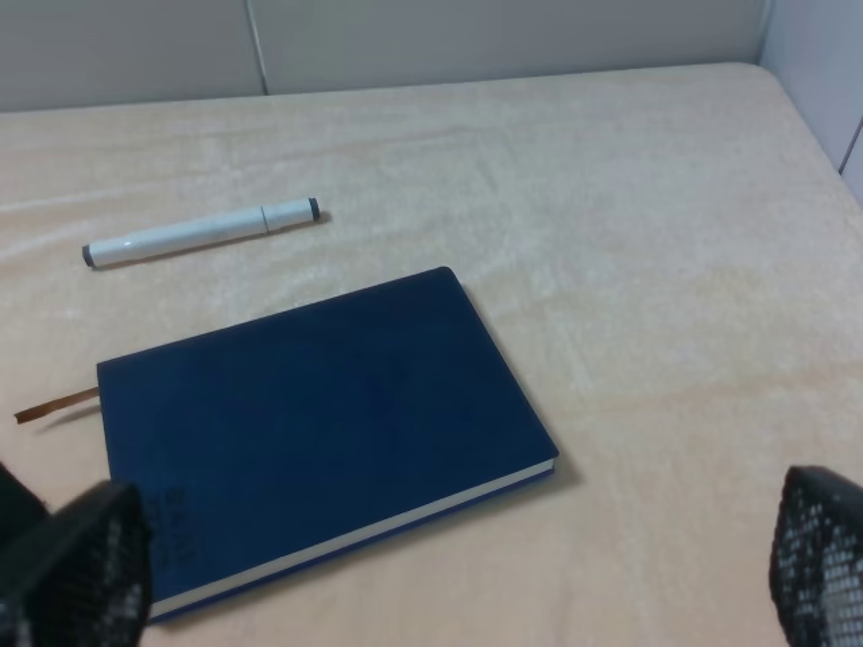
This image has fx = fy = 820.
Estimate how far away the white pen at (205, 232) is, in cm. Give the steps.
True size ~ 14.8 cm
Edges: (84, 257), (319, 209)
Size in the image = sqrt((319 - 84)**2 + (257 - 209)**2) = 240 px
Depth = focal length * true size / size in the image = 820 * 14.8 / 240 = 50.6 cm
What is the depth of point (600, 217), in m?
0.546
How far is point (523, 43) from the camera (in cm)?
63.6
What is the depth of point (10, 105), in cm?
62.9
